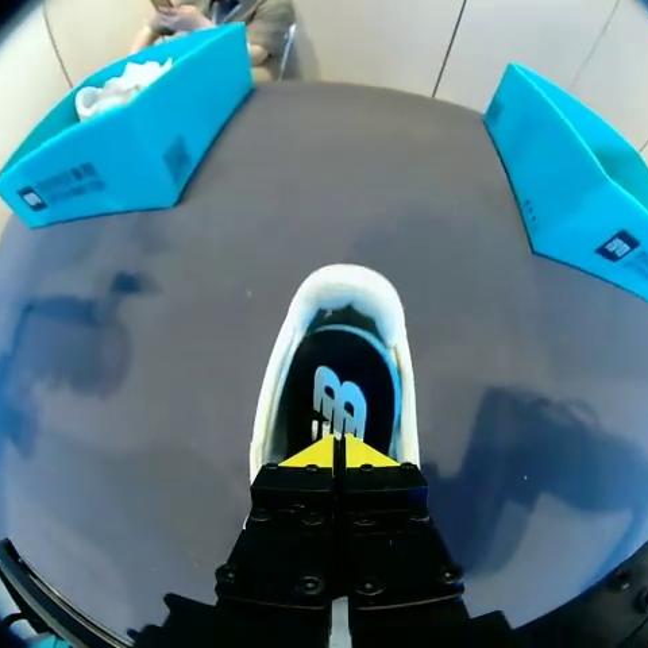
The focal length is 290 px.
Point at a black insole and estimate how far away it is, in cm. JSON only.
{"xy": [338, 350], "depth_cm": 12.5}
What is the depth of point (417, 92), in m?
0.36
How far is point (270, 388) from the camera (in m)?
0.13
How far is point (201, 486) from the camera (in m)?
0.18
